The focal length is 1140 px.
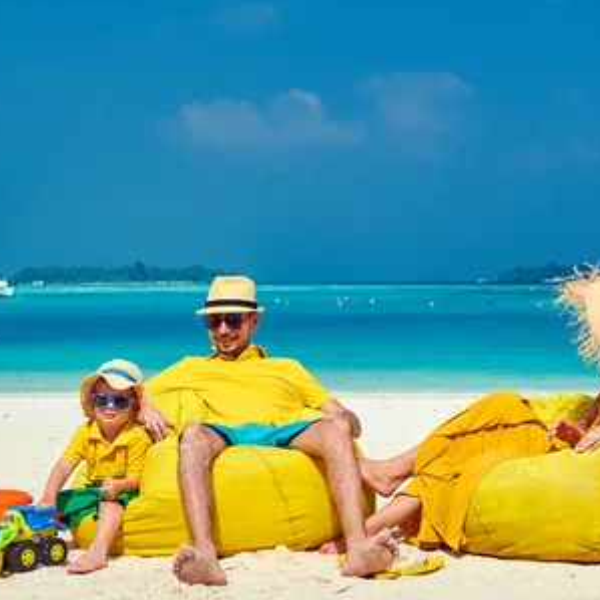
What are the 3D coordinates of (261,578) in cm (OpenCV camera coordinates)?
(-16, 116, 473)

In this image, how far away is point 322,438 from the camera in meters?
5.09

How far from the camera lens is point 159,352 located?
30.6 m

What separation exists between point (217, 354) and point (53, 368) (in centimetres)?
1798

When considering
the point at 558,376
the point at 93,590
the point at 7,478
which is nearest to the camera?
the point at 93,590

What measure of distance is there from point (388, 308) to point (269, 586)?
62.7m

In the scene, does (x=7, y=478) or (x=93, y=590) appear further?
(x=7, y=478)

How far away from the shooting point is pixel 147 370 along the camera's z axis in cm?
2454

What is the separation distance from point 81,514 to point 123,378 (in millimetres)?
664

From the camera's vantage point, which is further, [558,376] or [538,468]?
[558,376]

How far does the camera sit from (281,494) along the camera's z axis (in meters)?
5.11

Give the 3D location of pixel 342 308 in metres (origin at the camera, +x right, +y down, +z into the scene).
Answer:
(2.59, 0.50, 69.30)

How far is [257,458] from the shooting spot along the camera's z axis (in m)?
5.12

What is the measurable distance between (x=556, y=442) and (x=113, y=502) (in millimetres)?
2059

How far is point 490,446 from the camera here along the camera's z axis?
206 inches

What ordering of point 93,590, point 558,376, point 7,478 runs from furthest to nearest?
point 558,376, point 7,478, point 93,590

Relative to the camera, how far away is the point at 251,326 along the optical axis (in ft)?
19.2

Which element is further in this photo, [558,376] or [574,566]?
[558,376]

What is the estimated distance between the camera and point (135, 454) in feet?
17.4

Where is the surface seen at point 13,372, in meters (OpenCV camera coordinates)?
(-5.42, 1.37, 21.95)

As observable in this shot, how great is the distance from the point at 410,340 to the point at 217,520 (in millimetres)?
28292

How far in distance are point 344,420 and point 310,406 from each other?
0.46 m

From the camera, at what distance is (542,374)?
1970 centimetres
